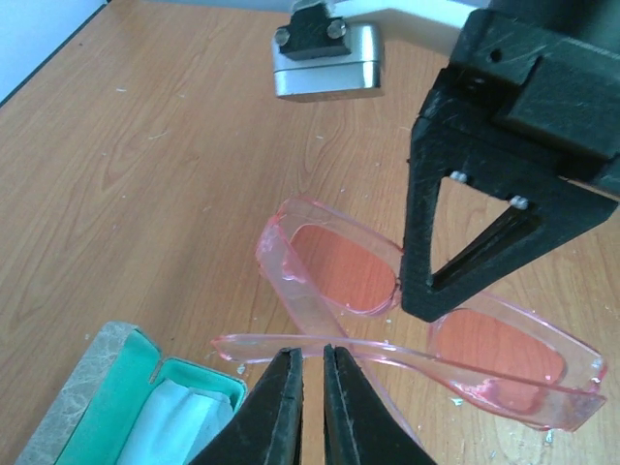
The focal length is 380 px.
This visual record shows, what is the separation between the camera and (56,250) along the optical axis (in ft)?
1.10

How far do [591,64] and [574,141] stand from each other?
0.065ft

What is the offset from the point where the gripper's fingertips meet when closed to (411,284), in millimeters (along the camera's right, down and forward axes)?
(41, -14, 59)

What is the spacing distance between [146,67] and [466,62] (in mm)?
490

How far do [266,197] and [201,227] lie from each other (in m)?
0.07

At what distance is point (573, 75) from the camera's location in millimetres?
91

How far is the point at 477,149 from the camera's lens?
0.12 meters

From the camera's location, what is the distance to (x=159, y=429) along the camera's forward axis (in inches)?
9.56

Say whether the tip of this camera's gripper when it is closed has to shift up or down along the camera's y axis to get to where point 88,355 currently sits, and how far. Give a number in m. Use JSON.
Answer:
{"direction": "down", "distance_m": 0.029}

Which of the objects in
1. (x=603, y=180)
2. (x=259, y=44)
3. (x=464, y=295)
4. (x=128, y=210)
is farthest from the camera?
(x=259, y=44)

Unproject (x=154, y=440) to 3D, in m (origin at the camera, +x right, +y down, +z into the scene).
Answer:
(-0.097, 0.132, 0.240)

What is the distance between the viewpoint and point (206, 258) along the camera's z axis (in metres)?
0.33

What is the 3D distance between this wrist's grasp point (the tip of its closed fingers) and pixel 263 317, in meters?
0.20

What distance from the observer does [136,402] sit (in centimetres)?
24.3

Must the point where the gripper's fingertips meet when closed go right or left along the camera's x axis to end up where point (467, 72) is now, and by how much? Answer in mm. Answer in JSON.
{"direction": "right", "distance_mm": 41}

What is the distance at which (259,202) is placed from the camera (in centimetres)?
35.6

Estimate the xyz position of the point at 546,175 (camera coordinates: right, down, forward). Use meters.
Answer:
(0.075, -0.018, 0.117)

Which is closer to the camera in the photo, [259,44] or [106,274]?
[106,274]

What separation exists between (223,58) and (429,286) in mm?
442

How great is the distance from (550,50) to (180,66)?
0.48m

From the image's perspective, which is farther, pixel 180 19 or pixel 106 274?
pixel 180 19

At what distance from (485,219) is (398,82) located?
0.20m

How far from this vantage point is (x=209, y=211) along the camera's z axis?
13.85 inches

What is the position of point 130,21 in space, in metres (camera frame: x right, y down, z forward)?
(-0.258, -0.309, 0.547)

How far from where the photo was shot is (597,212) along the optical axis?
0.12m

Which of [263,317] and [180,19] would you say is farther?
[180,19]

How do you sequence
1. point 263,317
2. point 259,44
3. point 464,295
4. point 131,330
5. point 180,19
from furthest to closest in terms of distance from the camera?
point 180,19, point 259,44, point 263,317, point 131,330, point 464,295
